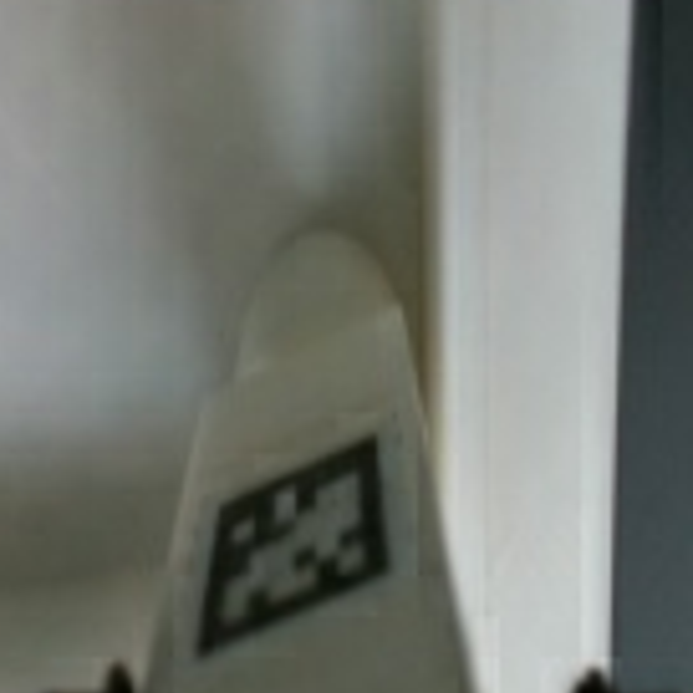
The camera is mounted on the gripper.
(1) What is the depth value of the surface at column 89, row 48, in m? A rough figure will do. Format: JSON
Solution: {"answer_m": 0.14}
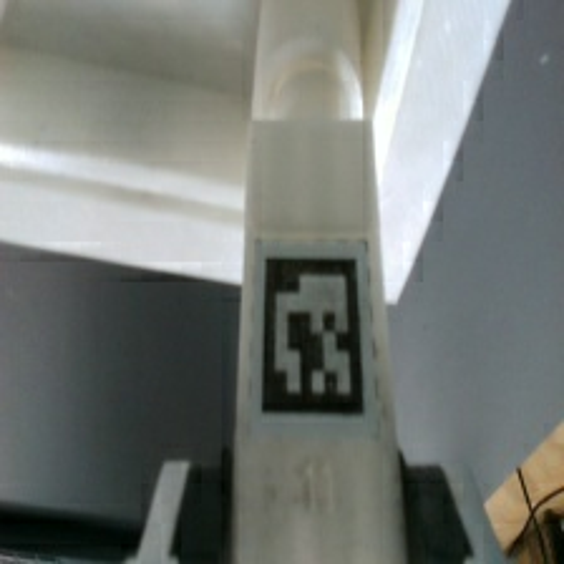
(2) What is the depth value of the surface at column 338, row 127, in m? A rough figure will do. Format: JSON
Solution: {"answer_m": 0.09}
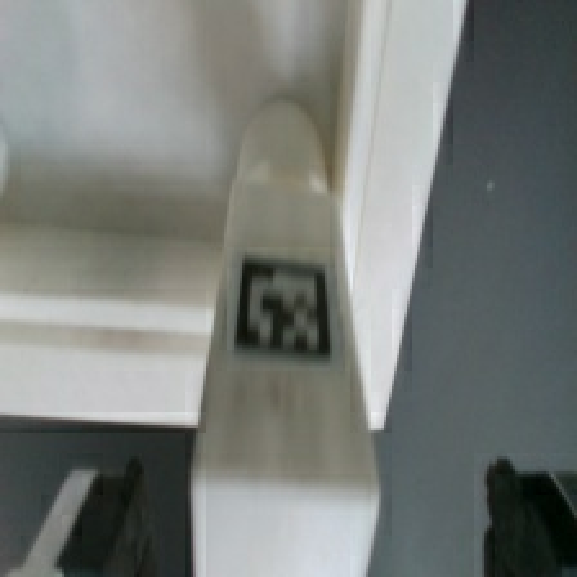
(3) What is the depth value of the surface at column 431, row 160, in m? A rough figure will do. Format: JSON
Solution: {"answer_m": 0.13}
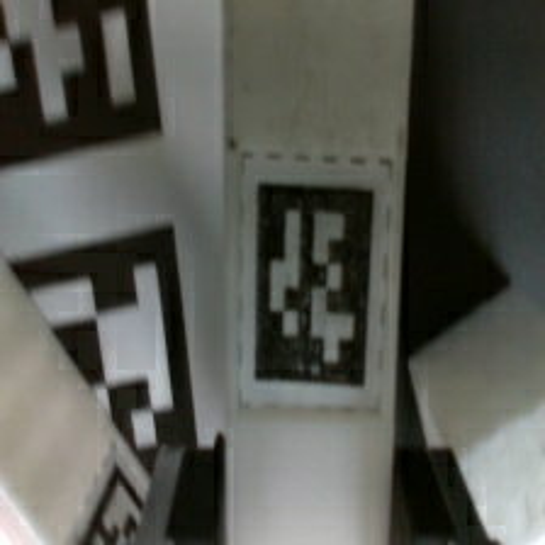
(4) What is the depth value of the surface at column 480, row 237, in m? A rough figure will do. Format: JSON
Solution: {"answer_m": 0.10}
